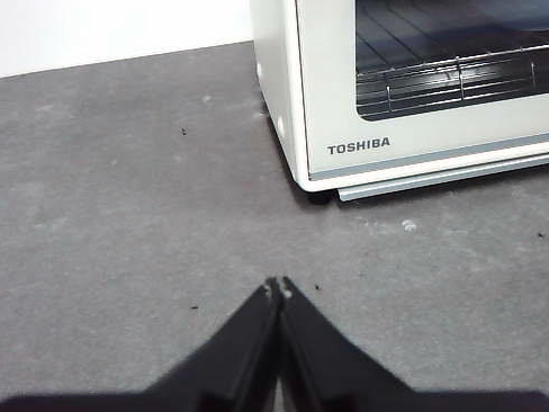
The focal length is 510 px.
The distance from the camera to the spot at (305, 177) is 33.8 cm.
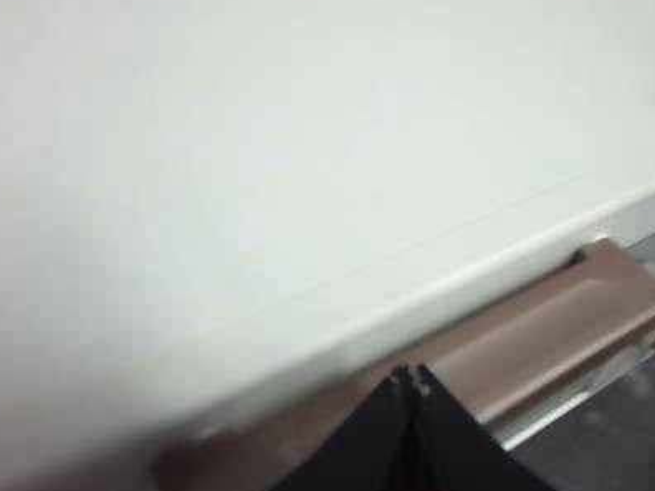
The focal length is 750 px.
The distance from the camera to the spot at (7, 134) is 19.0 cm.
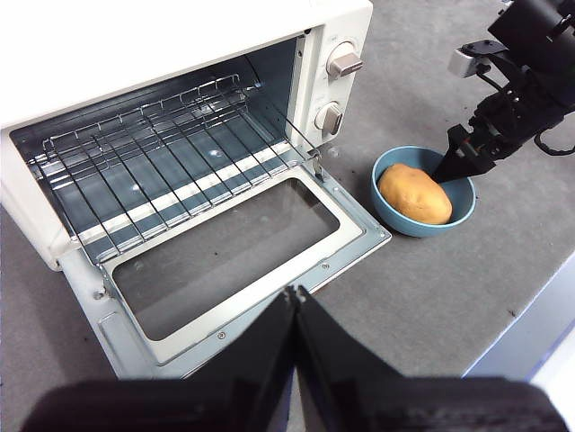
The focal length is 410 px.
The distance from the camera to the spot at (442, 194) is 46.5 cm.
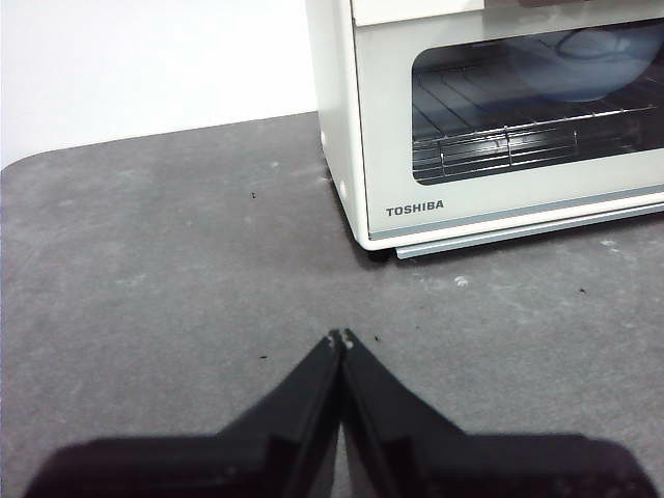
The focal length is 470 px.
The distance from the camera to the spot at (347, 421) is 11.0 cm.
